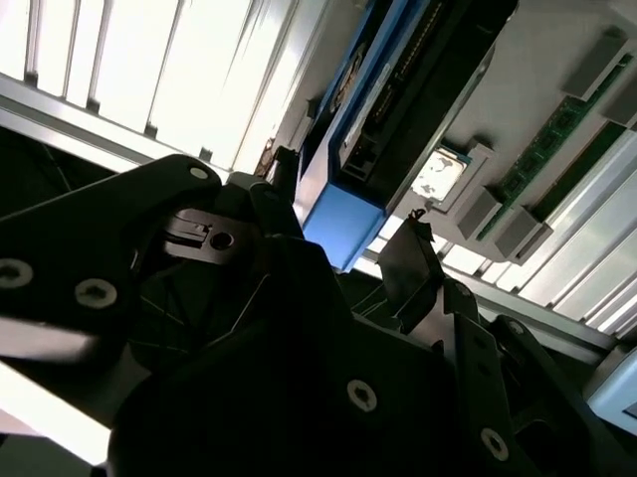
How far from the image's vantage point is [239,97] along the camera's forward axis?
25.9cm

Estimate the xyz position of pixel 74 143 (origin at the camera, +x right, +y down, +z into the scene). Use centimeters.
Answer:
(-17.0, -6.5, 27.3)

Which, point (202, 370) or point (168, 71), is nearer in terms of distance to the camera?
point (202, 370)

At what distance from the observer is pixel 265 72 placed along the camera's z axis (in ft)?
0.820

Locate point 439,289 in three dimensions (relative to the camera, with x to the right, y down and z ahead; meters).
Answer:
(0.038, 0.016, 0.121)

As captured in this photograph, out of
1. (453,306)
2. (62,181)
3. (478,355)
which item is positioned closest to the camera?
(478,355)

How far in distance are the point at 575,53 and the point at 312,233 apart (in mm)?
221

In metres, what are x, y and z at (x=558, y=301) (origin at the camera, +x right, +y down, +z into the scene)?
(0.214, 0.058, 0.346)

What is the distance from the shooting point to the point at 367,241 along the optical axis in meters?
0.130

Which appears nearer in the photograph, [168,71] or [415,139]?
[415,139]

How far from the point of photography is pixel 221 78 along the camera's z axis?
0.252 meters

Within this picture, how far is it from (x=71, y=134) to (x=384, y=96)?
9.91 inches

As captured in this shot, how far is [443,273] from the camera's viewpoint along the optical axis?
0.412 feet

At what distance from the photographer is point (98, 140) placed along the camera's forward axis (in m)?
0.275

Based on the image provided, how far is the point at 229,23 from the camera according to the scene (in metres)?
0.236

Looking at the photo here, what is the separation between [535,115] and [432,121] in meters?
0.185

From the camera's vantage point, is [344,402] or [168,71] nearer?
[344,402]

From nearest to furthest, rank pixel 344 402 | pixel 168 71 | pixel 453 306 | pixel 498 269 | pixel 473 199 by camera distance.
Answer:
pixel 344 402, pixel 453 306, pixel 168 71, pixel 473 199, pixel 498 269

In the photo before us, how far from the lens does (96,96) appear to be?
0.259 meters

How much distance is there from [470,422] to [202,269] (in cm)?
6.9

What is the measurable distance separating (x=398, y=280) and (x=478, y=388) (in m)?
0.063

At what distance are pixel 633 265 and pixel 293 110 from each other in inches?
12.05

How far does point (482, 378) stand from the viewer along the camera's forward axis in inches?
3.20
